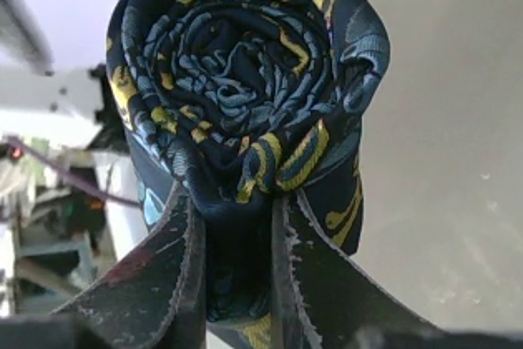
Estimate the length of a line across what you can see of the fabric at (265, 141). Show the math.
Physical size ~ 5.1 cm
Edge pixels: (137, 175), (361, 117)
Size in the image = sqrt((361 - 137)**2 + (175 - 117)**2) = 231 px
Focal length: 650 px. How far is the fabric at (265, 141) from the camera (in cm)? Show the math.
Depth = focal length * physical size / size in the image = 650 * 5.1 / 231 = 14.4 cm
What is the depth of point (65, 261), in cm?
367.8
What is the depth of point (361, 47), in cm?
13.6
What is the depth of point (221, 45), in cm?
15.1
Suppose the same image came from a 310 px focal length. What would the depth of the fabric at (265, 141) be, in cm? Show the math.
Depth = focal length * physical size / size in the image = 310 * 5.1 / 231 = 6.8 cm
